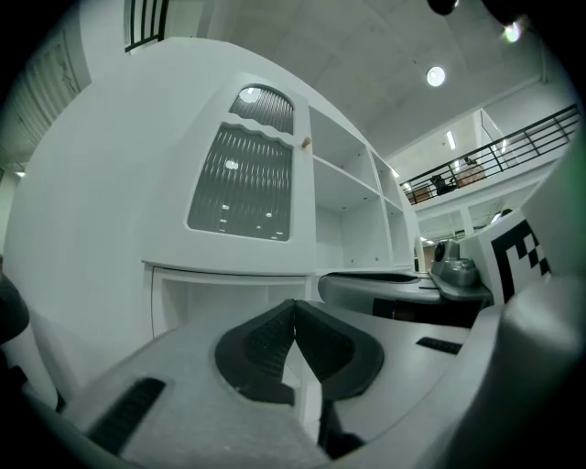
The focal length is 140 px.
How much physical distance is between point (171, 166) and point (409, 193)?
5.275 metres

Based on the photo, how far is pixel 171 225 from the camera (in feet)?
0.553

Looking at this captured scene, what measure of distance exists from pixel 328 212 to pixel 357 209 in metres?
0.147

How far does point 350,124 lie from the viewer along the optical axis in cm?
129.0

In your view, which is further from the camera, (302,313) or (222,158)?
(222,158)

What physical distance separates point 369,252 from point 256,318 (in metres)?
0.605

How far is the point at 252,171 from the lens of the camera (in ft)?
0.859

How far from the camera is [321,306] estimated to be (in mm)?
92

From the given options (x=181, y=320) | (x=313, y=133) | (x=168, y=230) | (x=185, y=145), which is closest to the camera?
(x=168, y=230)

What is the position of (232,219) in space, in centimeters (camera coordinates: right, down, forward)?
(-10.5, -2.2, 22.5)

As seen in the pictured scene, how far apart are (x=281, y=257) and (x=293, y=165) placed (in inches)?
8.49

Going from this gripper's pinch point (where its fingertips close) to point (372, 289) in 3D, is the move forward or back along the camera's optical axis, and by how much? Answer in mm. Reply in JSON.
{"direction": "back", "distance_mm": 24}

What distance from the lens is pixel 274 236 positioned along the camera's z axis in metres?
0.254

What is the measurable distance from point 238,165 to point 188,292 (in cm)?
37.4

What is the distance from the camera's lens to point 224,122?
24.1 cm

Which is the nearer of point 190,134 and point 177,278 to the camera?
point 177,278

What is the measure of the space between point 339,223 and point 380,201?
23.8cm

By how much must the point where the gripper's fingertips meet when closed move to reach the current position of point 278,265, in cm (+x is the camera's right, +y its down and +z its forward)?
(-3.4, 0.5, 13.0)

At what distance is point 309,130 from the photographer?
37.3 centimetres

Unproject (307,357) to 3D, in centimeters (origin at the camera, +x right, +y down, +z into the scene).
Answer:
(1.0, 9.6, 8.4)

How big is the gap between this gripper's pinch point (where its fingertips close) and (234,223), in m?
0.172

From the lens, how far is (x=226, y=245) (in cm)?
20.5

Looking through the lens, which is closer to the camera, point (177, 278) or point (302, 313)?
point (302, 313)

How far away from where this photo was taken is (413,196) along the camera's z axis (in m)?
3.415

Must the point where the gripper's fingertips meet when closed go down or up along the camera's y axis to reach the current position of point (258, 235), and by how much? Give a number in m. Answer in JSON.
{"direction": "up", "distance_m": 0.047}

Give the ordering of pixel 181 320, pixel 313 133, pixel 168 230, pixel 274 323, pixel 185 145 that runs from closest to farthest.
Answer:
pixel 274 323, pixel 168 230, pixel 185 145, pixel 181 320, pixel 313 133

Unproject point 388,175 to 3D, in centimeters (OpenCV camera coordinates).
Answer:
(62.6, -37.5, 76.8)
